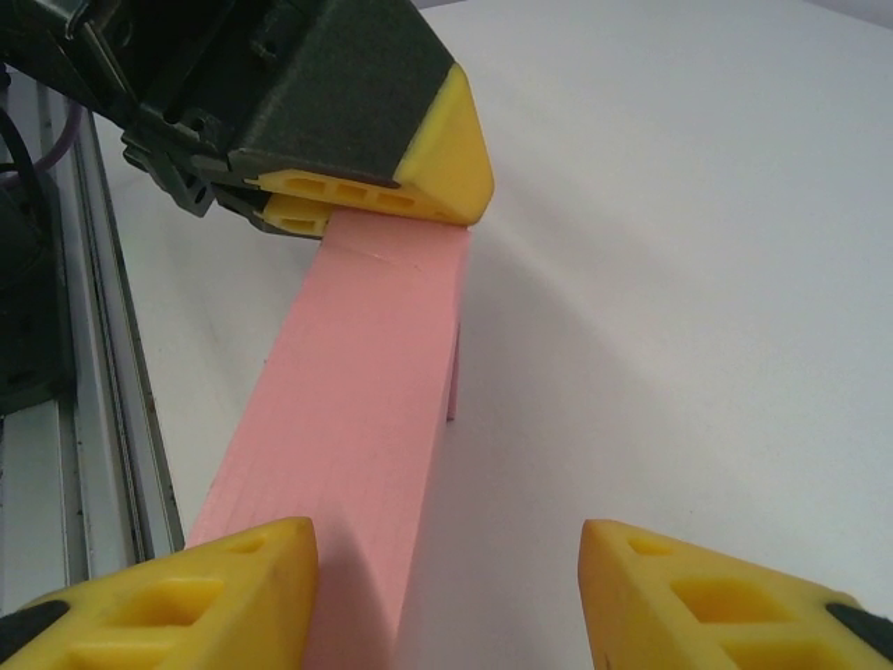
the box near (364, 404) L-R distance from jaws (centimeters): left by 1.9
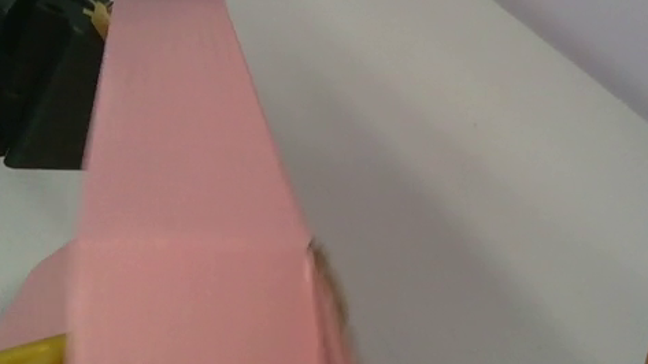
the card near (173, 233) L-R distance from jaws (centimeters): left by 3.6
